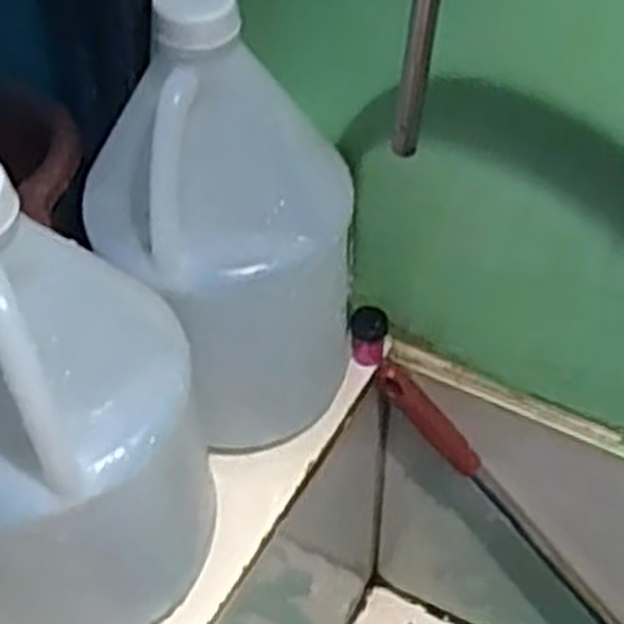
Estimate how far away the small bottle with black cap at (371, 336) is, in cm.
68.1
